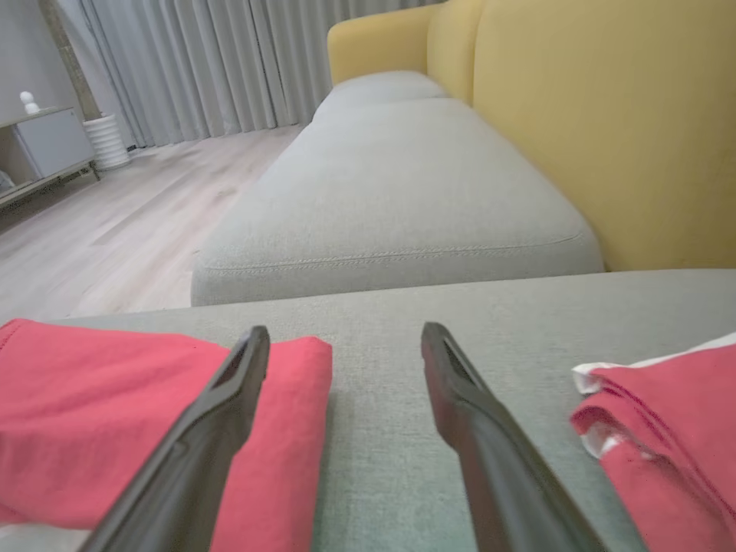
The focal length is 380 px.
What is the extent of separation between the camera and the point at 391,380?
229mm

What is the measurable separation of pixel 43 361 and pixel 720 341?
363mm

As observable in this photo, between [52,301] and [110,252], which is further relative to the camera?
[110,252]

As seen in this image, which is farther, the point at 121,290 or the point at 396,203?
the point at 121,290

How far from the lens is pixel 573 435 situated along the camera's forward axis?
0.611 ft

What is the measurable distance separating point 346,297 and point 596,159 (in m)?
0.447

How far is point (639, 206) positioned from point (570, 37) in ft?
1.110

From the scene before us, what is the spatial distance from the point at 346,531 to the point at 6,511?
149 millimetres

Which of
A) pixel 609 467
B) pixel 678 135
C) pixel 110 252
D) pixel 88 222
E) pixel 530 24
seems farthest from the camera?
pixel 88 222

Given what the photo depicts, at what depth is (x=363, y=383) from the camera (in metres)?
0.228

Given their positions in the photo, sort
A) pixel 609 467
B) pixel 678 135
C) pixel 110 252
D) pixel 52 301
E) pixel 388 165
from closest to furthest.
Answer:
pixel 609 467 < pixel 678 135 < pixel 388 165 < pixel 52 301 < pixel 110 252

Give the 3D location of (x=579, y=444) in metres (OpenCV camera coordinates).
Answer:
(0.102, 0.081, 0.182)

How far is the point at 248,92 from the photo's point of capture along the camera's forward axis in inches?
129.10

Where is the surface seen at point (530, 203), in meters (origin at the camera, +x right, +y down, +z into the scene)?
(0.213, -0.094, 0.520)

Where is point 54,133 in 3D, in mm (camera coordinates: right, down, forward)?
(-1923, -882, 2207)

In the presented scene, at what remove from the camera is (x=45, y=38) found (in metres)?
2.605

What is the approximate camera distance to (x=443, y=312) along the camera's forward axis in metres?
0.300

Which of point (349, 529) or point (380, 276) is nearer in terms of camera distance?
point (349, 529)

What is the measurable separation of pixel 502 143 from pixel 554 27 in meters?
0.201

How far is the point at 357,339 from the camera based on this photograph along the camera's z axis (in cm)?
27.3

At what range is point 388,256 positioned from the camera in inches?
18.63

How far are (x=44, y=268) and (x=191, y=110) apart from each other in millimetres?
2445

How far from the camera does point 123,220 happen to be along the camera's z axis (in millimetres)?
1771
